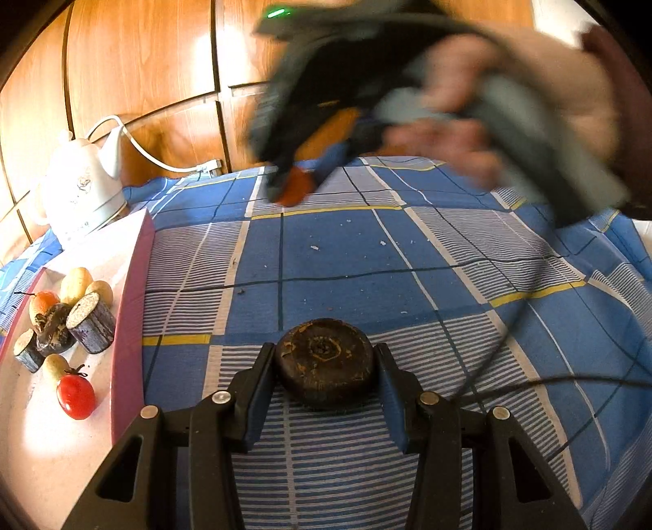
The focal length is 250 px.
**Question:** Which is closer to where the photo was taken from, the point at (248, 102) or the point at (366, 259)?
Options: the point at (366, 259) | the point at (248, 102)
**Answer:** the point at (366, 259)

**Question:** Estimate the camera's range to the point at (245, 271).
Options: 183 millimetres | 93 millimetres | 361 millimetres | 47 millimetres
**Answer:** 183 millimetres

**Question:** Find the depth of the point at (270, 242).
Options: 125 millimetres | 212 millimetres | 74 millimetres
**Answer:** 212 millimetres

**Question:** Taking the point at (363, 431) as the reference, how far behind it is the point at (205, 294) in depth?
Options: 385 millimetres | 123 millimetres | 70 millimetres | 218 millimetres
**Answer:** 70 millimetres

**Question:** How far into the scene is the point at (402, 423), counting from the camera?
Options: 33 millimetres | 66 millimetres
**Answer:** 66 millimetres

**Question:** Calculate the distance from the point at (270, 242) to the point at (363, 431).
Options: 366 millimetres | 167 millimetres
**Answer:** 167 millimetres

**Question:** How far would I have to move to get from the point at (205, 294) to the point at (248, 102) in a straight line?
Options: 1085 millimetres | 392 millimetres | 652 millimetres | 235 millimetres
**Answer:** 392 millimetres

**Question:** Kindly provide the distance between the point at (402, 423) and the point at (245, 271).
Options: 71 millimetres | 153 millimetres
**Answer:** 153 millimetres

